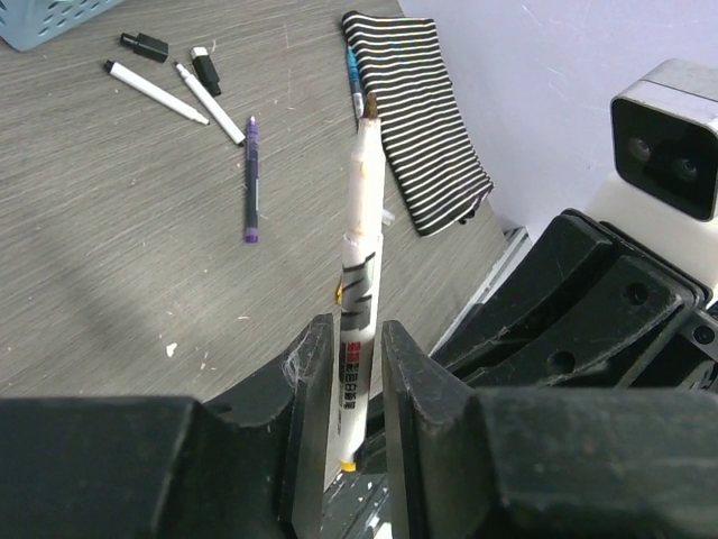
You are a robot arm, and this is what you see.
> The spot at (419, 97) is how far from the camera?
585 millimetres
> Need to know if the spot at (358, 421) is further from the camera than the spot at (365, 486). (Y/N)
N
> what is distance of the spot at (211, 382) to the camera
347 millimetres
> depth from camera for the spot at (294, 227)
426 millimetres
> How distant is the spot at (294, 227) from the spot at (419, 97)?
286 millimetres
> farther from camera: the spot at (670, 418) or the spot at (424, 189)?
The spot at (424, 189)
